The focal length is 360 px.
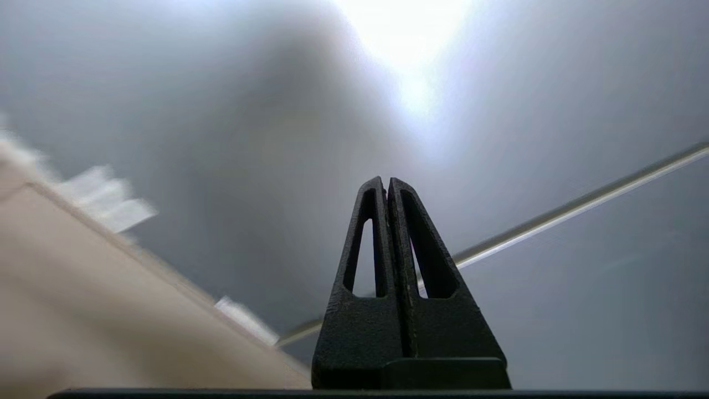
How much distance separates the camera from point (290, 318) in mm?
422

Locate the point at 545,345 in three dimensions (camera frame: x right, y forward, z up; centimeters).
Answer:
(27.9, 52.0, -21.6)

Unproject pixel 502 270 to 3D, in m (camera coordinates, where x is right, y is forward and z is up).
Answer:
(0.170, 0.411, -0.083)

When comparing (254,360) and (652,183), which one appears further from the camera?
(254,360)

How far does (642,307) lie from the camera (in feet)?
1.613

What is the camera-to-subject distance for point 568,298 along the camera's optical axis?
0.459m

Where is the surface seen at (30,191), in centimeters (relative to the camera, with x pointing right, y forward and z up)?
(-32.9, 35.9, 0.7)

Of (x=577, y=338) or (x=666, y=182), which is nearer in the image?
(x=666, y=182)

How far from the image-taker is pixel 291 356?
459 millimetres

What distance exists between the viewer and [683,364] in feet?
2.002

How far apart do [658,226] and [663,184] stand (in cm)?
6.4

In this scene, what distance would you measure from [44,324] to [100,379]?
0.455 feet

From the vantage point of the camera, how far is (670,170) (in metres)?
0.356

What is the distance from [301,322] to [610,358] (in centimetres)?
50.5

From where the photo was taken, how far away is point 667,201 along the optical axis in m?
0.381

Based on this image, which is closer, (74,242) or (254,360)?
(74,242)

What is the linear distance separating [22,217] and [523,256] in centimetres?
54.7

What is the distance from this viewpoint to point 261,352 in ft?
1.923

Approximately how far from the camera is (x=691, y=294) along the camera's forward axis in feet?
1.599

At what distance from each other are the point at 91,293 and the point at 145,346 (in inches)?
5.17

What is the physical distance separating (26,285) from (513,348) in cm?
64.8
